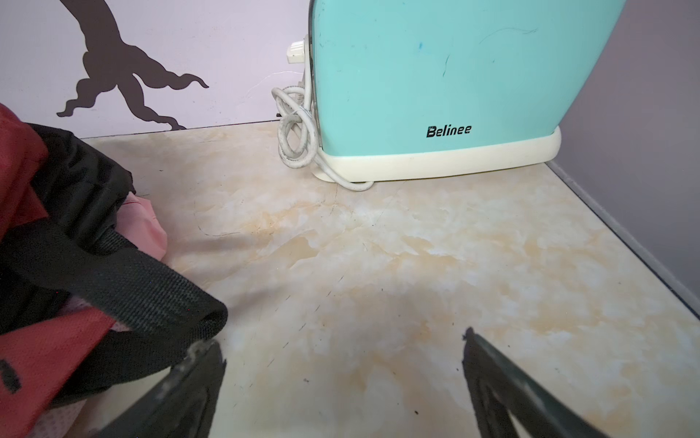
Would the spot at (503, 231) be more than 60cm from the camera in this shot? no
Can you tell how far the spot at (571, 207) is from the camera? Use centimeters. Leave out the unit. 24.9
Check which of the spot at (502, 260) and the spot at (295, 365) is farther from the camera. spot at (502, 260)
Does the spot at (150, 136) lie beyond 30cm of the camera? yes
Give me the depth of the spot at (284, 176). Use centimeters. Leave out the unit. 30.5
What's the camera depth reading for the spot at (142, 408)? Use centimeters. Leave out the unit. 6.4
